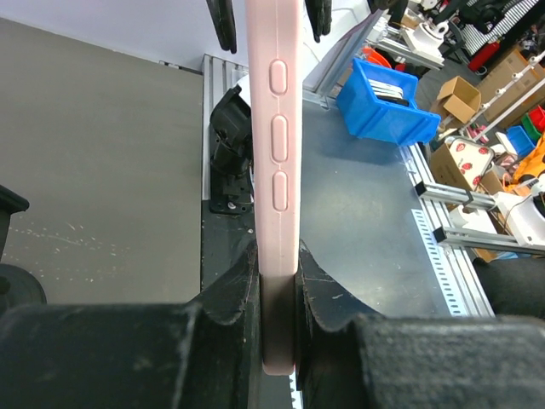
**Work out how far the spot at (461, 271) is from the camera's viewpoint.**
0.706 metres

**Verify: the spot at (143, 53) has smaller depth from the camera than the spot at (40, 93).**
No

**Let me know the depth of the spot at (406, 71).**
1.297 metres

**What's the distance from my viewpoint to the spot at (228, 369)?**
0.056 metres

